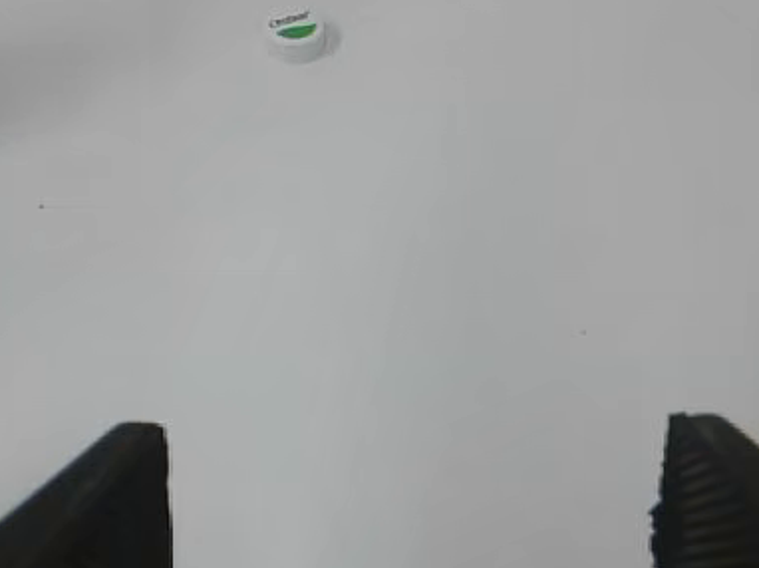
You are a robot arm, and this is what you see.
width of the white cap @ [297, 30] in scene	2.9 centimeters.
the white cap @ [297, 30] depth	49.7 centimeters.
